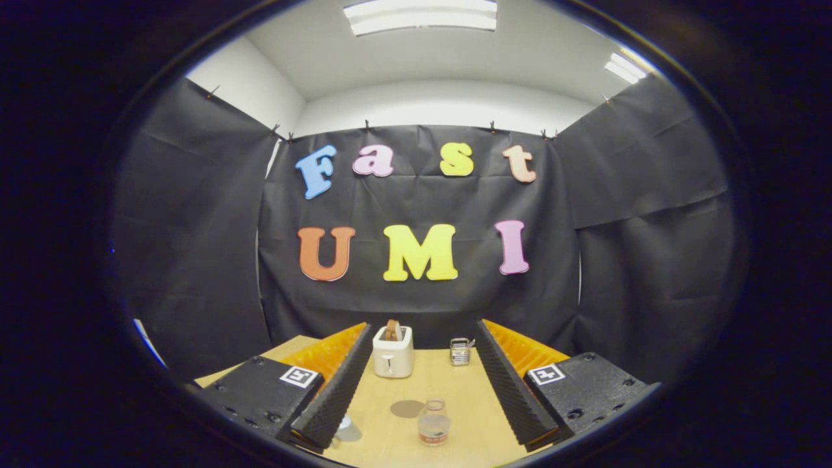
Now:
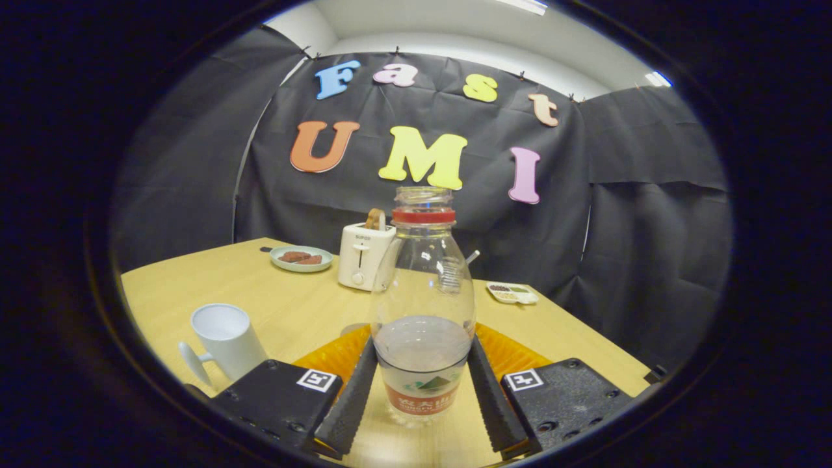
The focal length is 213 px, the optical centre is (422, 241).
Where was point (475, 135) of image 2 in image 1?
[461, 218]
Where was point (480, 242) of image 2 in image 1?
[483, 315]
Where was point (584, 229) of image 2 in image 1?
[578, 274]
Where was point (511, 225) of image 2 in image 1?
[510, 292]
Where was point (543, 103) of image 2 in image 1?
[518, 157]
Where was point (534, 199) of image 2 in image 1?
[524, 267]
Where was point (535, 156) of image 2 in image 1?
[519, 224]
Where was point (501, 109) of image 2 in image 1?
[480, 179]
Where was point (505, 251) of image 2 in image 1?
[510, 317]
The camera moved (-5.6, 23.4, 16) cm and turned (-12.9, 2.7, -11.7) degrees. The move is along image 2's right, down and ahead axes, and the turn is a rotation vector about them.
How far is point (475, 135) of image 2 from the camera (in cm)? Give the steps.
Same point in image 1: (461, 218)
Lens distortion: too large to triangulate
Estimated depth ≈ 82.9 cm
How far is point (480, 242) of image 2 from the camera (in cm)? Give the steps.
Same point in image 1: (483, 315)
Lens distortion: too large to triangulate
Estimated depth ≈ 85.2 cm
